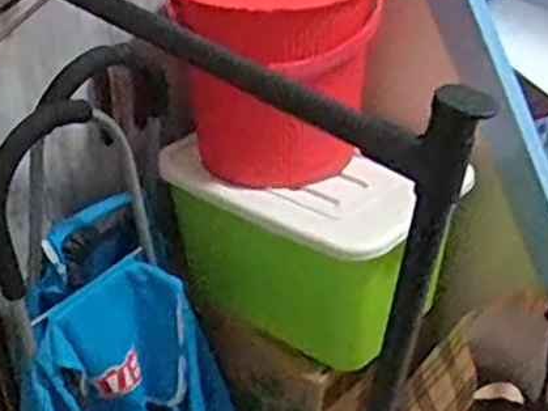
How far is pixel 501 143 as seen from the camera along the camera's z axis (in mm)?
1109

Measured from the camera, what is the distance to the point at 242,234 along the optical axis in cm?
115.1

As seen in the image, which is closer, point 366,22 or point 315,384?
point 366,22

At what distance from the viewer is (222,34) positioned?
102.1cm

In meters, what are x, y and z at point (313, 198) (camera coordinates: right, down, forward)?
(0.050, -0.009, 1.067)

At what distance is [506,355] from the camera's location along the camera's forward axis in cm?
116.9

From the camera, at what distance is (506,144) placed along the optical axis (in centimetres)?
110.9

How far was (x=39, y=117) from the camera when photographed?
0.91 m

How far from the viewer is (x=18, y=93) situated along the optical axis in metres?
1.03

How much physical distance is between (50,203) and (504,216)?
0.65m

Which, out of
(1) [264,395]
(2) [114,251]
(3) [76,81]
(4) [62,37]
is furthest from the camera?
(1) [264,395]

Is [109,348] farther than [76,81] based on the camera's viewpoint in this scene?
Yes

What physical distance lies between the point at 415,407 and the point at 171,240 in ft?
1.41

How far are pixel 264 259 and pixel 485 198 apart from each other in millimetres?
324

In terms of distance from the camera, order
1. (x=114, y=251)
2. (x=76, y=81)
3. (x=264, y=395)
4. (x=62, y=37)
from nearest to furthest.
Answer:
(x=76, y=81), (x=62, y=37), (x=114, y=251), (x=264, y=395)

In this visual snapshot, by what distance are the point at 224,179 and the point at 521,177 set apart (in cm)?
40.1

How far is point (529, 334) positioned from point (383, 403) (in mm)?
228

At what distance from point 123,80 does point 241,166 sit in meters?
0.20

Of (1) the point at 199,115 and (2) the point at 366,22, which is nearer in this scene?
(2) the point at 366,22

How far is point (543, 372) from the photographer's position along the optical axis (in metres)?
1.15

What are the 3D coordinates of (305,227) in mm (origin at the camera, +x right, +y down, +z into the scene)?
(38, 27, 1014)

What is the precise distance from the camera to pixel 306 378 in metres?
1.21

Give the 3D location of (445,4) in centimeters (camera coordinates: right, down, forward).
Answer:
(22.4, -26.3, 111.1)
